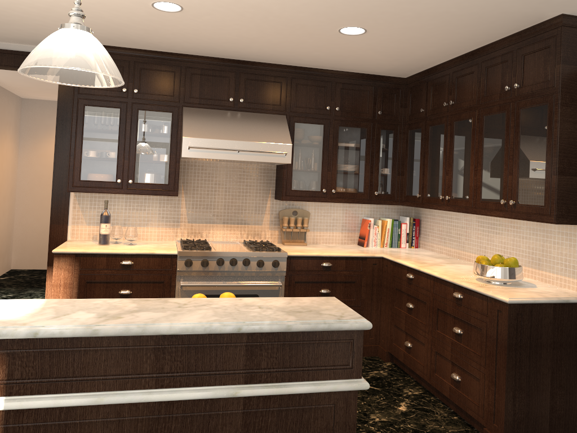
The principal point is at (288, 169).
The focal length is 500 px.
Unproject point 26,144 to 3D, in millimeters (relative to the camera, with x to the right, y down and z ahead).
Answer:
(-3979, -378, 7564)

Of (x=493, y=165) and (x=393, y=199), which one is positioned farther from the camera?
(x=393, y=199)

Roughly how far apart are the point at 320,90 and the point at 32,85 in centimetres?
398

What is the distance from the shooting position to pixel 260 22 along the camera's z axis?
3.40 metres

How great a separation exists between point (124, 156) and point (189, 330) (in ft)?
10.2

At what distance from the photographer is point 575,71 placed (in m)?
3.00

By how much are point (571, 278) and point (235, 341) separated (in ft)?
8.62

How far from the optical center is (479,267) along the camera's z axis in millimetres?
3302

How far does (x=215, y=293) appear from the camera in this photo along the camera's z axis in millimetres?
4102

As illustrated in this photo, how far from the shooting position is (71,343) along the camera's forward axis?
1343 millimetres

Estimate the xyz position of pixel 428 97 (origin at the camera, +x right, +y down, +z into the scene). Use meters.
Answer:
(1.26, -0.64, 4.47)

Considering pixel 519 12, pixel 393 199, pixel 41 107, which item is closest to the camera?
pixel 519 12

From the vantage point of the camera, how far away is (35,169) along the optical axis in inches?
299

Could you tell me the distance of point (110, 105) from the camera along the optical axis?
167 inches

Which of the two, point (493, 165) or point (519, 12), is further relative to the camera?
point (493, 165)

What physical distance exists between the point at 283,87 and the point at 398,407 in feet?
9.16

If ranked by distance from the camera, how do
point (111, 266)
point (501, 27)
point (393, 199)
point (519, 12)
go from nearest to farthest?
point (519, 12)
point (501, 27)
point (111, 266)
point (393, 199)

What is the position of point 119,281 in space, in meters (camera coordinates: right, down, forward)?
(-1.34, 0.89, 3.94)

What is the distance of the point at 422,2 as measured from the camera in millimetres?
2895

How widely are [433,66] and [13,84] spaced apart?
5.22 m

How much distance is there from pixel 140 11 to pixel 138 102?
113 centimetres

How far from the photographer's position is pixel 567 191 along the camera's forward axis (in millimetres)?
2973
